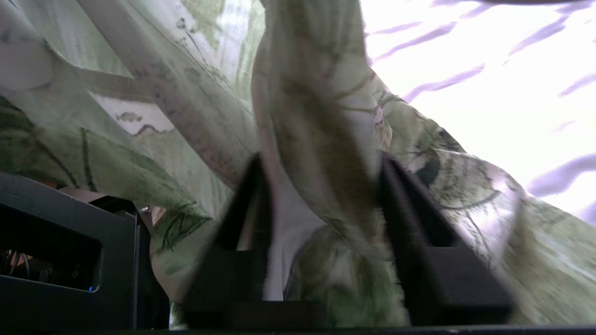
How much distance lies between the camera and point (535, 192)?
203 mm

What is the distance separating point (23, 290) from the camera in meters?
0.271

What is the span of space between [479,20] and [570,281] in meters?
0.240

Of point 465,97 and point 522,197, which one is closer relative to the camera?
point 522,197

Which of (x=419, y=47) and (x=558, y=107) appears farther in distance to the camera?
(x=419, y=47)

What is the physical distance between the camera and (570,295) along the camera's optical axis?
17.7 cm

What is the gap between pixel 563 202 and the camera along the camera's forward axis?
194 mm

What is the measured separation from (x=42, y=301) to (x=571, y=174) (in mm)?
453

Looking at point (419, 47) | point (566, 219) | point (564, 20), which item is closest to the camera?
point (566, 219)

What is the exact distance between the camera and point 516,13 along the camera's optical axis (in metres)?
0.270

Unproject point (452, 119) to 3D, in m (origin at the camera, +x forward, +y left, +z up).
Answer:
(0.260, -0.134, 0.043)

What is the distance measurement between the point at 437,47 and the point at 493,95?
81 mm

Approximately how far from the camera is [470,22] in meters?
0.292

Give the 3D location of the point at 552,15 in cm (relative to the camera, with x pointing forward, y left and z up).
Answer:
(25.2, -21.5, 13.1)

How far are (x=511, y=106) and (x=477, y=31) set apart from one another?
0.094 meters

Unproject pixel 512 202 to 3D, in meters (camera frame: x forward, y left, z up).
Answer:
(0.208, -0.149, -0.024)

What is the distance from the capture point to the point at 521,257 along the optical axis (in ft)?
0.635

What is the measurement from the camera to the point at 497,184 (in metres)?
0.216

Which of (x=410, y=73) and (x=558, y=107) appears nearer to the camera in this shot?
(x=558, y=107)

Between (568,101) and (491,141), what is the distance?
57mm

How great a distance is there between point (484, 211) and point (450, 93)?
116 mm

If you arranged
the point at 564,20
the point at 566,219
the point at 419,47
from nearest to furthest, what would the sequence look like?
the point at 566,219 < the point at 564,20 < the point at 419,47

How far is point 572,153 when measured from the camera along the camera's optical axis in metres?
0.201
